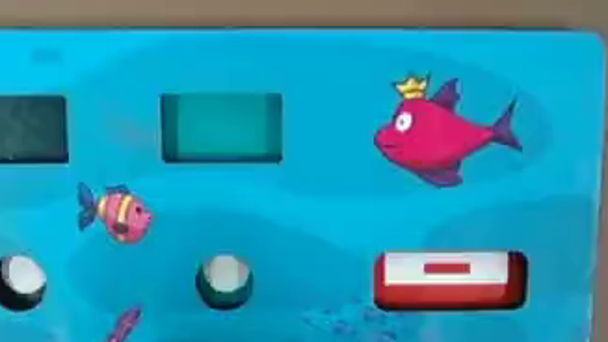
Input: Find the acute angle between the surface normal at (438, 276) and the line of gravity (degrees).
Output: 1°
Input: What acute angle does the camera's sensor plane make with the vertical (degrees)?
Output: 84°
